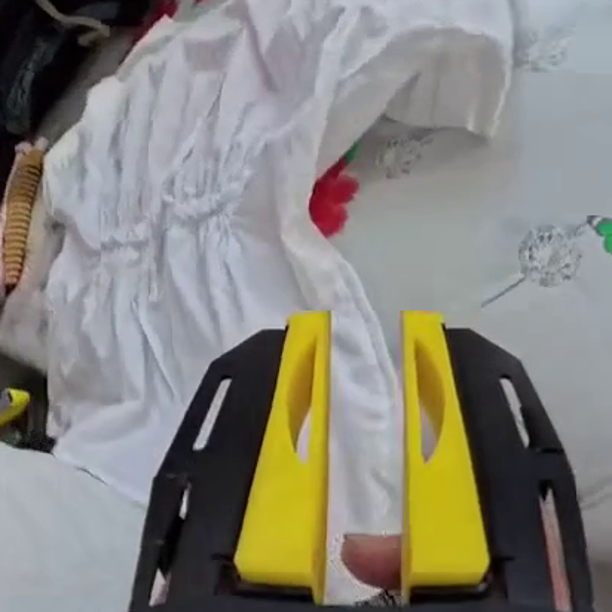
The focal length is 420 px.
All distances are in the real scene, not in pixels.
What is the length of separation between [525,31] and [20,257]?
93.5 centimetres

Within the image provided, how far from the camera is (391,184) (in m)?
0.27

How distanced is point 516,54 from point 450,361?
24.8cm

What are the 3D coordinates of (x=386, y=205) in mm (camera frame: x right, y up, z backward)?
(52, 66, -266)

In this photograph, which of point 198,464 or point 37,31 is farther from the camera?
point 37,31

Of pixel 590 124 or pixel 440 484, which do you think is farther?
pixel 590 124

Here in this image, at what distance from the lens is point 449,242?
235mm

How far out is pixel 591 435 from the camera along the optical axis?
0.17m

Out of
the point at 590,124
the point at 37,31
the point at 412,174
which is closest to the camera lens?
the point at 590,124

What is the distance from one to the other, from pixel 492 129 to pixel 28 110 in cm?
115.5

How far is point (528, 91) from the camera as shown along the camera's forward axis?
21.9cm

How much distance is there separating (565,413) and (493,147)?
160mm

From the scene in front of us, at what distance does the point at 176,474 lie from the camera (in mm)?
75

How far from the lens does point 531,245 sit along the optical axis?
20.5 centimetres

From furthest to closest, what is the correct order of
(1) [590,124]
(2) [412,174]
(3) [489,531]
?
(2) [412,174] > (1) [590,124] > (3) [489,531]

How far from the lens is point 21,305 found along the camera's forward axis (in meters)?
0.72

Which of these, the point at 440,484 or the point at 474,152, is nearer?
the point at 440,484

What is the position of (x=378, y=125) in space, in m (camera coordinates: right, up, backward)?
(0.050, 0.131, -0.282)

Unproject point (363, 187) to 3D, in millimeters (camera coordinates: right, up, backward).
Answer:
(39, 82, -280)

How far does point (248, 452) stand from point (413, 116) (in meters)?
0.26

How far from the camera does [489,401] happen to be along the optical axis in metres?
0.08

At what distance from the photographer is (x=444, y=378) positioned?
0.291 feet

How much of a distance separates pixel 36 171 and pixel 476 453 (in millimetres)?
1033
